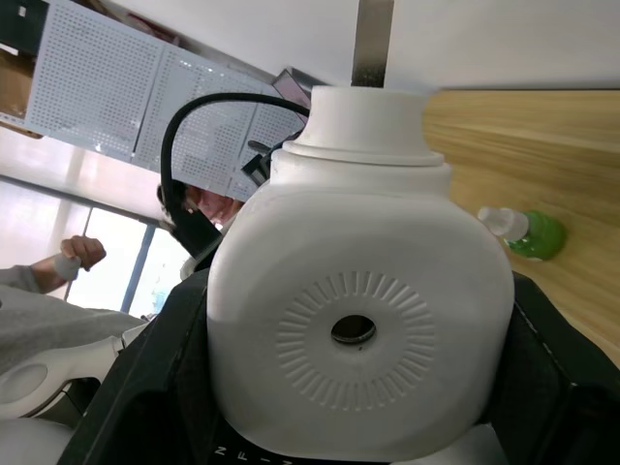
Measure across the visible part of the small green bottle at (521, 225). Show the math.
Actual size ~ 3.7 cm
Opposite edges: (512, 251), (527, 211)
Apparent size = sqrt((527 - 512)**2 + (251 - 211)**2) = 43 px
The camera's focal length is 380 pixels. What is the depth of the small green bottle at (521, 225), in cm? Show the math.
Depth = focal length * actual size / apparent size = 380 * 3.7 / 43 = 32.7 cm
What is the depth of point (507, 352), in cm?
7.2
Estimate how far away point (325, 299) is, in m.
0.067
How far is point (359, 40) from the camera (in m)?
0.077
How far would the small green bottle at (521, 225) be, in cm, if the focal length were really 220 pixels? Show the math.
Depth = focal length * actual size / apparent size = 220 * 3.7 / 43 = 18.9 cm
